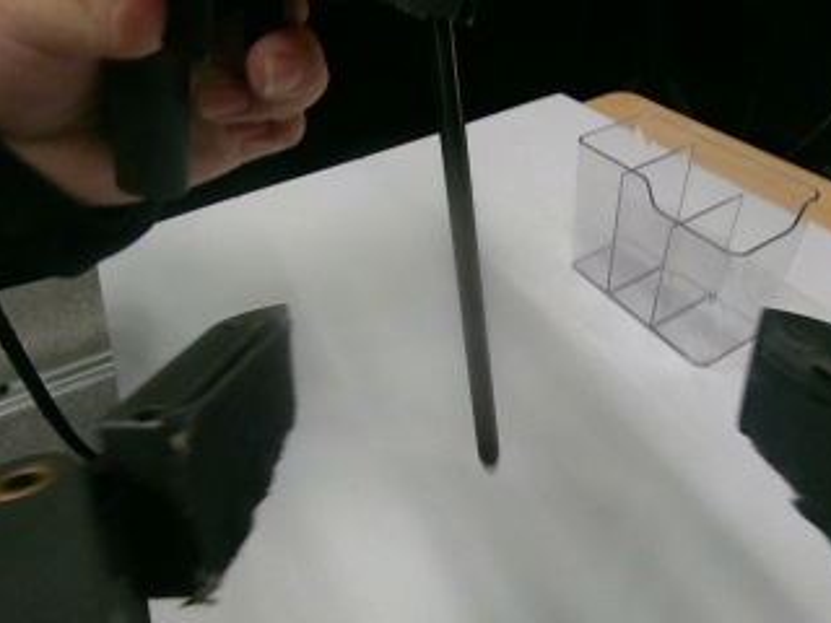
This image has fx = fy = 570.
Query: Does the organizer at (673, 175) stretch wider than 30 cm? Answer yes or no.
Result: no
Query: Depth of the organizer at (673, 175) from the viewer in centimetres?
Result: 35.7 cm
